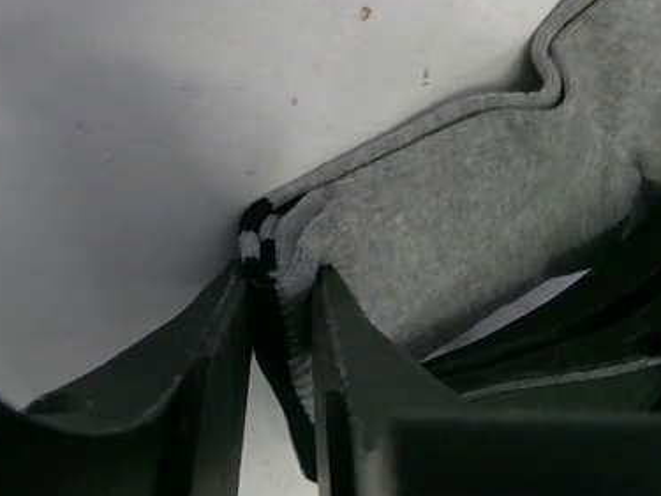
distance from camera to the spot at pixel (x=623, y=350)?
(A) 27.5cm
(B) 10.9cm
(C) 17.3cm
C
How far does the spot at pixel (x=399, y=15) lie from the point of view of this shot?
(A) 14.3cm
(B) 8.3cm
A
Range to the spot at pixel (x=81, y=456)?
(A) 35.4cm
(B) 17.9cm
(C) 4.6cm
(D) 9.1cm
C
